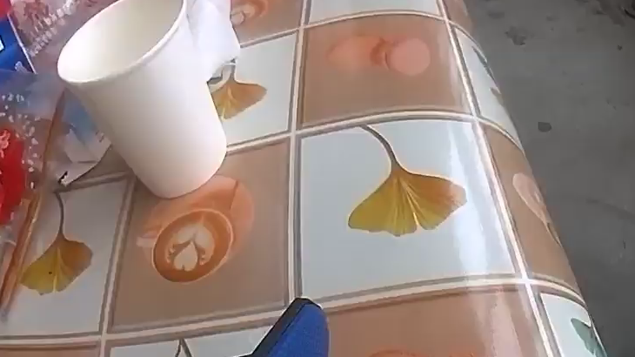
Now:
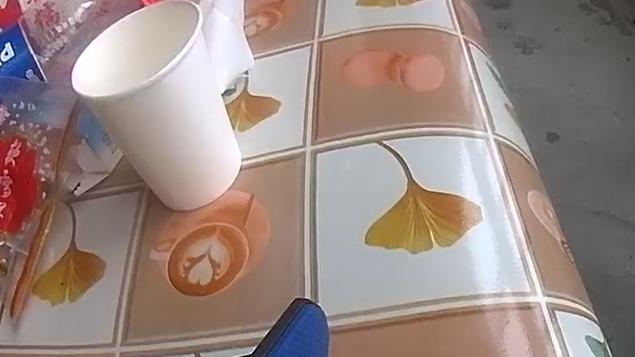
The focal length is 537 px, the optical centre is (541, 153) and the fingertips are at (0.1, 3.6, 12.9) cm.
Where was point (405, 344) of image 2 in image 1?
[389, 327]
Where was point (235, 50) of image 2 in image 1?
[221, 36]
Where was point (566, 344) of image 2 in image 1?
[552, 326]
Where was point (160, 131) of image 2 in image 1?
[146, 119]
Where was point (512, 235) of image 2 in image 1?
[497, 217]
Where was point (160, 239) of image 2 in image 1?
[146, 227]
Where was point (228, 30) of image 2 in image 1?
[214, 17]
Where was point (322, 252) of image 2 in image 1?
[305, 235]
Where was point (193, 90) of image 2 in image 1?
[178, 77]
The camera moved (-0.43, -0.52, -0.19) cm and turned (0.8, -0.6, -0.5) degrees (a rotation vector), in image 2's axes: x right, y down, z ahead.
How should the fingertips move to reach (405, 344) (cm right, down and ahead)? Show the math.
Match in image 1: (389, 327)
Lens distortion: too large to triangulate
Depth ≈ 18.9 cm
Right of the camera ≈ -5.1 cm
Down from the camera ≈ 7.2 cm
Offset = (right, down, depth) - fingertips = (-5.1, 7.2, 18.9) - (0.1, 3.6, 12.9) = (-5.2, 3.6, 6.0) cm
If I closed now, would that point be between the fingertips? no
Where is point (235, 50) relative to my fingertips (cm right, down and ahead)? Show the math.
Match in image 1: (221, 36)
Lens distortion: too large to triangulate
Depth ≈ 26.9 cm
Right of the camera ≈ -17.6 cm
Down from the camera ≈ -5.9 cm
Offset = (right, down, depth) - fingertips = (-17.6, -5.9, 26.9) - (0.1, 3.6, 12.9) = (-17.7, -9.5, 14.0) cm
If I closed now, would that point be between the fingertips? no
